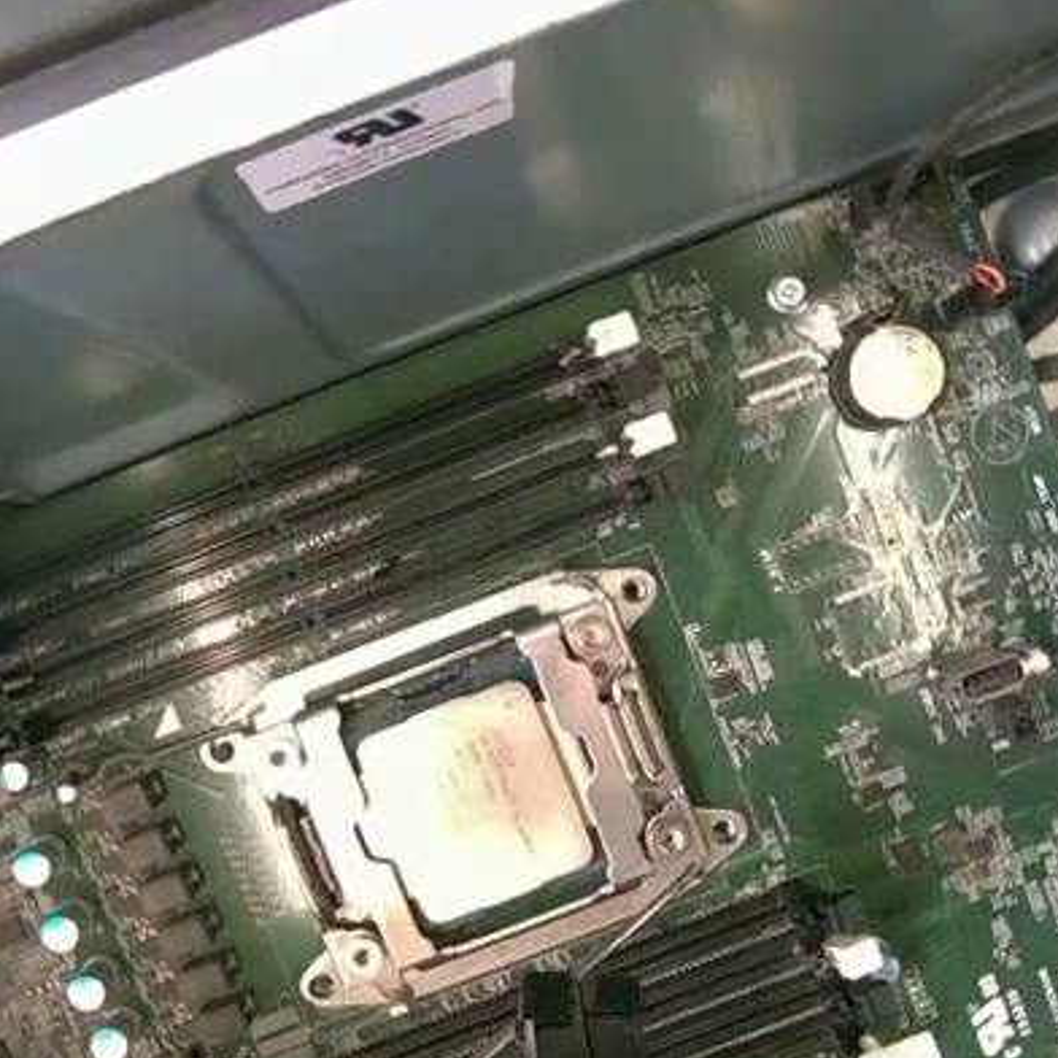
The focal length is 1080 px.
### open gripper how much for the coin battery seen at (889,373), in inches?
I'd say 0.9 inches.

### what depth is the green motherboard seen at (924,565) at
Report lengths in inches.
Estimated at 9.0 inches.

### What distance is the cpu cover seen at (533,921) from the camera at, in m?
Estimated at 0.225 meters.

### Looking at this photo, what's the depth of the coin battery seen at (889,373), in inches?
Maybe 8.6 inches.

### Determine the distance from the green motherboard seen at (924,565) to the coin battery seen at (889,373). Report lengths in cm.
Estimated: 4.1 centimeters.

